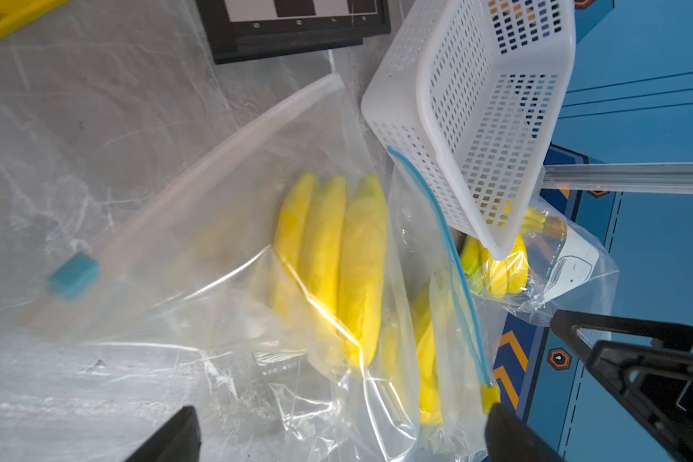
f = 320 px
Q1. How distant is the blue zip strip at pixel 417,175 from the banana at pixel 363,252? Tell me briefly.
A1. Just about 132 mm.

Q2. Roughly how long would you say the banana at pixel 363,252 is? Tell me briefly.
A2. Estimated 144 mm.

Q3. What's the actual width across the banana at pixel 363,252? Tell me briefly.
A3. Maybe 34 mm.

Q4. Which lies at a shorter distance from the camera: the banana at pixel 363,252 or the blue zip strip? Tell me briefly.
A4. Pretty sure it's the banana.

